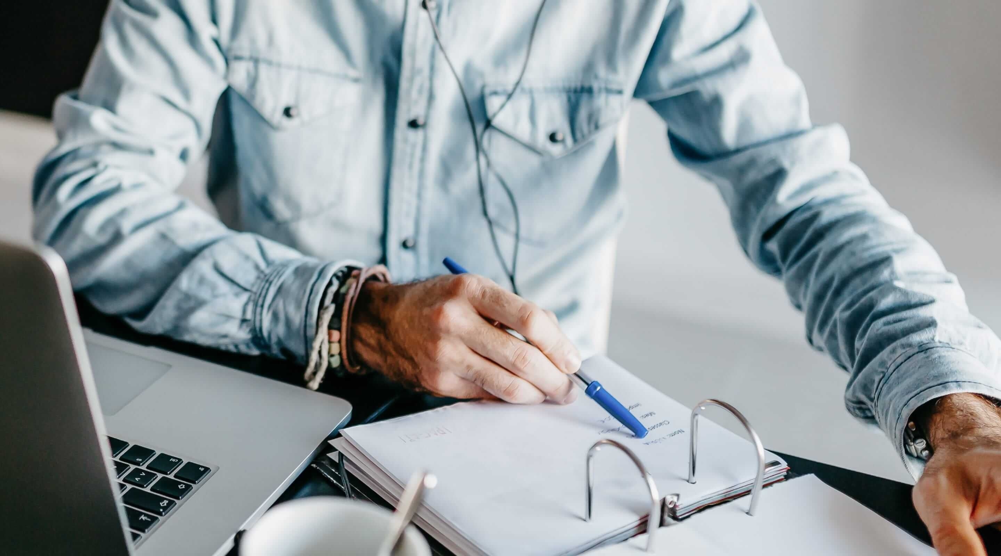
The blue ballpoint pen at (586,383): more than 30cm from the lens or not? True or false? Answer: true
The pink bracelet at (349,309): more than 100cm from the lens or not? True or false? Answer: false
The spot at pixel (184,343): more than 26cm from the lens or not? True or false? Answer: true
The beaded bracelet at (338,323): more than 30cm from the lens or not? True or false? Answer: true
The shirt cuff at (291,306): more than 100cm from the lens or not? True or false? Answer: false
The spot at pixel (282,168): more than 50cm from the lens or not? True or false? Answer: true
